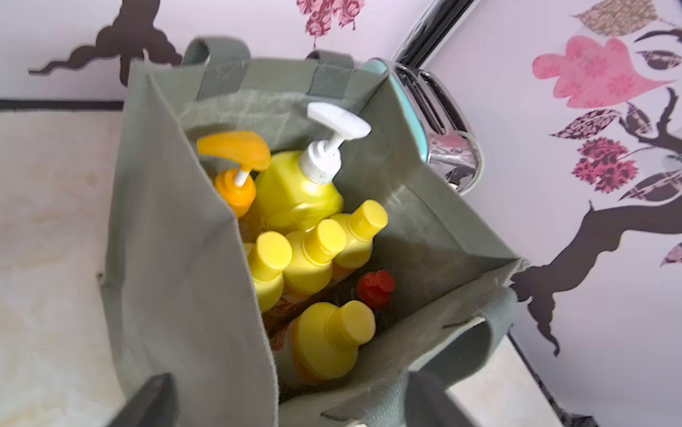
- Of point (x=485, y=51) and point (x=193, y=216), which lies nearer to the camera?
- point (x=193, y=216)
- Find the distance between point (x=609, y=4) and point (x=5, y=289). In cm, please.
- about 91.4 cm
- Compare the depth of point (x=508, y=182) and point (x=5, y=289); which is closer to the camera?
- point (x=5, y=289)
- How far is point (x=508, y=182) away from point (x=505, y=176)? In cm, please.
- about 1.3 cm
- Point (x=593, y=338) vs point (x=609, y=4), which is nearer the lens?
- point (x=609, y=4)
- How much is the distance from point (x=593, y=338) to point (x=485, y=51)? In cm, please.
- about 54.1 cm
- distance from camera to point (x=505, y=176)? In cm, please.
- about 78.7 cm
